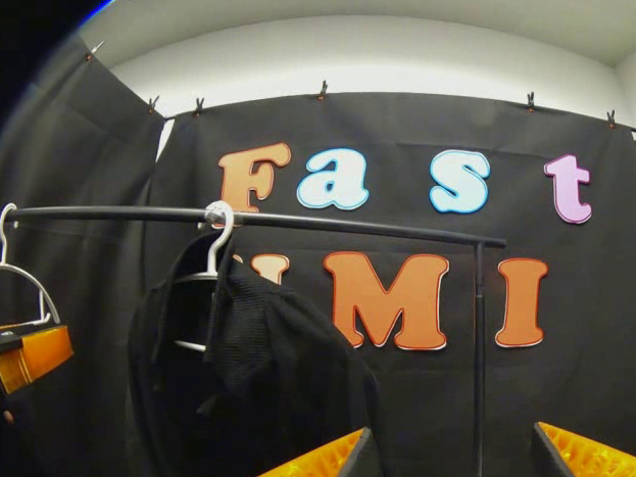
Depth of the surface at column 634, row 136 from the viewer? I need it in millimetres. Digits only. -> 869
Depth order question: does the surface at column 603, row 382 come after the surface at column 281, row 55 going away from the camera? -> No.
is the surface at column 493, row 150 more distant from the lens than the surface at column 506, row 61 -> No.
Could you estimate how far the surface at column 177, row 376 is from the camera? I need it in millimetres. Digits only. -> 383
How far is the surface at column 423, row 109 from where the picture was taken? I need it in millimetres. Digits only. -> 1093
